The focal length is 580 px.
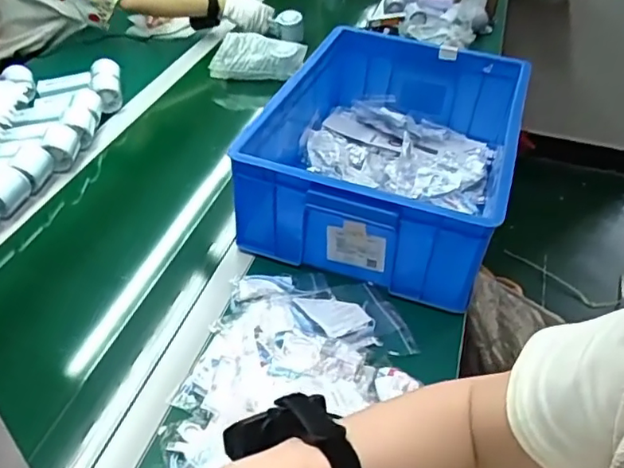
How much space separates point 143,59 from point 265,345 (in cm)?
98.6

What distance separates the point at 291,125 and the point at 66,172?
37.1 cm

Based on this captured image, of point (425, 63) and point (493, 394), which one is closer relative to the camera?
point (493, 394)

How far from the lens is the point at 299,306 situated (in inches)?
28.05

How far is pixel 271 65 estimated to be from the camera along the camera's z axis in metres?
1.187

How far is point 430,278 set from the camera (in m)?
0.736

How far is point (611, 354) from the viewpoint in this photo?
0.889 feet

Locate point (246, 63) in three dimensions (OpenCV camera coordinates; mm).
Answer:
(-135, -350, 1184)

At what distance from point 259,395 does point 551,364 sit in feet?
1.177

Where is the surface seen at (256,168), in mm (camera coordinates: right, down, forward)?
(-68, -81, 714)

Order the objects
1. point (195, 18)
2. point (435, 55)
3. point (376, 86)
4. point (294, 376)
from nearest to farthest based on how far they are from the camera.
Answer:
point (294, 376)
point (435, 55)
point (376, 86)
point (195, 18)

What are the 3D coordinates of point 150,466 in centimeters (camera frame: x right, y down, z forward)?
(-16.0, 23.1, 57.2)

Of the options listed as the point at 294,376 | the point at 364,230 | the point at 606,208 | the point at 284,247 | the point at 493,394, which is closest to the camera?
the point at 493,394

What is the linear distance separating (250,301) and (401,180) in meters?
0.317

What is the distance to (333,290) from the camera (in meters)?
0.742

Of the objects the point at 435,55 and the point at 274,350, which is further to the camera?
the point at 435,55

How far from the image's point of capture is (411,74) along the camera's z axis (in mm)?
994

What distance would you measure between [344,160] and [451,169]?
175mm

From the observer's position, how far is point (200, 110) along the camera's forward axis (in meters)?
1.336

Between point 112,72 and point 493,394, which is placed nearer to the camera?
point 493,394

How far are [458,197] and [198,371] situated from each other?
0.456m

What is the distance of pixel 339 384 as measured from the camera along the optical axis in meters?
0.633

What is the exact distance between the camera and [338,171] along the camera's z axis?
3.131 feet
